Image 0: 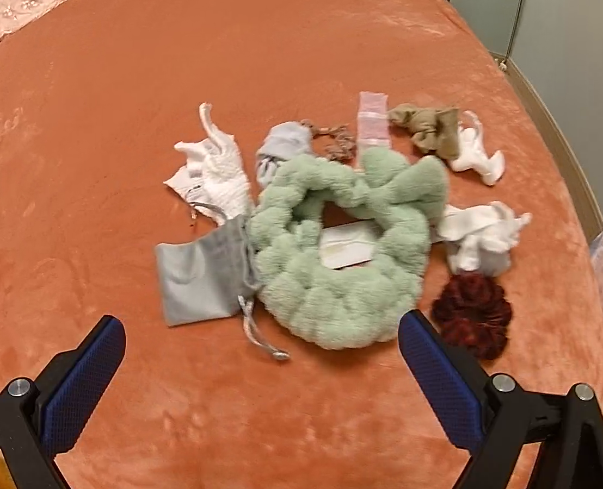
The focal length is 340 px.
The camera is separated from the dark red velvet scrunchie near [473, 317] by 25 centimeters.
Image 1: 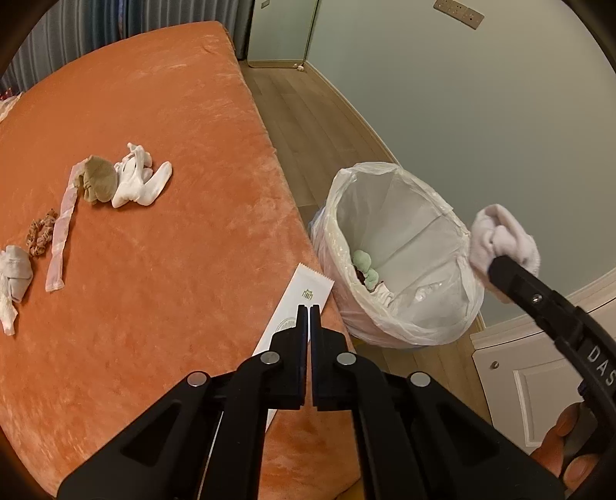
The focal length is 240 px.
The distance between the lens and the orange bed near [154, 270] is 21 centimeters.
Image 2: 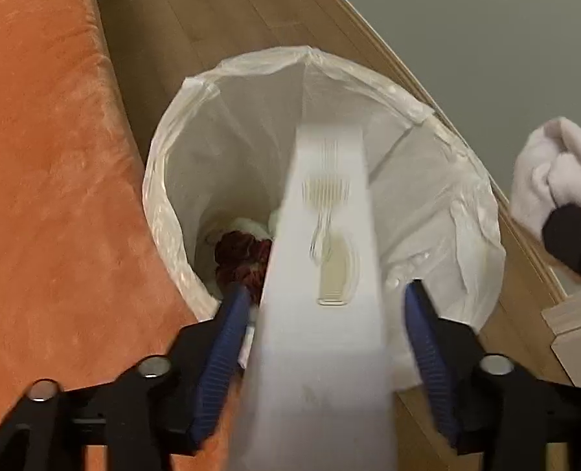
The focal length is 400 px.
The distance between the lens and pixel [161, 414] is 7 centimeters.
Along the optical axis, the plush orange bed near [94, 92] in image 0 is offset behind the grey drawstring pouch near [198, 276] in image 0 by 15 centimeters.
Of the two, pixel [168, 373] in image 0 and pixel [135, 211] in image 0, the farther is pixel [135, 211] in image 0.
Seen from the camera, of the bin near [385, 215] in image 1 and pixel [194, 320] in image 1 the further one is the bin near [385, 215] in image 1.
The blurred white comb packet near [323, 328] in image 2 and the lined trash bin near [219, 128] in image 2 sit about 22 centimeters from each other.
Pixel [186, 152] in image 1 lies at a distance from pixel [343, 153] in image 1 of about 97 centimeters.
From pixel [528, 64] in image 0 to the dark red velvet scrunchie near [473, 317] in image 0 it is 200 centimeters.
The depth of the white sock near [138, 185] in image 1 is 23 centimeters.
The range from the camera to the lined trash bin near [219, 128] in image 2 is 30 centimeters.
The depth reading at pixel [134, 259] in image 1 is 21 centimeters.
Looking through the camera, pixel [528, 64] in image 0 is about 142 centimeters away.
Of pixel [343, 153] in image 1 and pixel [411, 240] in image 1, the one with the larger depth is pixel [343, 153] in image 1.
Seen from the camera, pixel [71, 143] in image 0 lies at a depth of 35 centimeters.
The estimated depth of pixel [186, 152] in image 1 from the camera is 29 centimeters.
